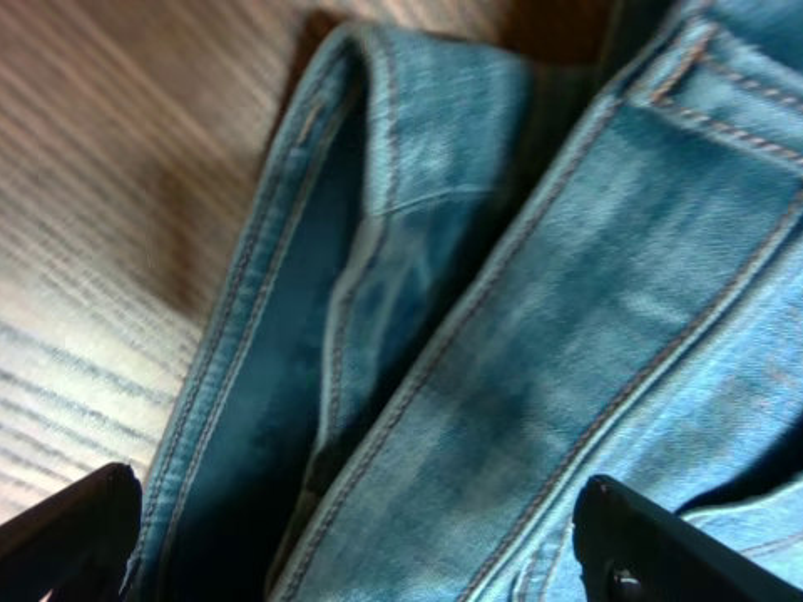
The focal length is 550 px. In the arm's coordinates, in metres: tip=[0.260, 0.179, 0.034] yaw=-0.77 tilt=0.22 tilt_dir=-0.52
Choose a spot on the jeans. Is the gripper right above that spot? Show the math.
Jeans: at (557, 291)
Going straight down, the gripper lands at: (335, 419)
Gap right in the picture ≈ 0.037 m
Gap up in the picture ≈ 0.033 m
Picture right, in the arm's axes = (cos(yaw), sin(yaw)) = (cos(-0.77), sin(-0.77)) = (0.718, -0.696)
Picture up, in the arm's axes = (-sin(yaw), cos(yaw)) = (0.696, 0.718)
Move = gap right × picture right + gap up × picture up = 0.037 × (0.718, -0.696) + 0.033 × (0.696, 0.718) = (0.050, -0.002) m
New position = tip + move = (0.260, 0.179) + (0.050, -0.002) = (0.310, 0.177) m
Distance to move = √(0.050² + (-0.002)²) = 0.050 m
Lined up (within 0.02 m)? 0.050 ≥ 0.02, so no
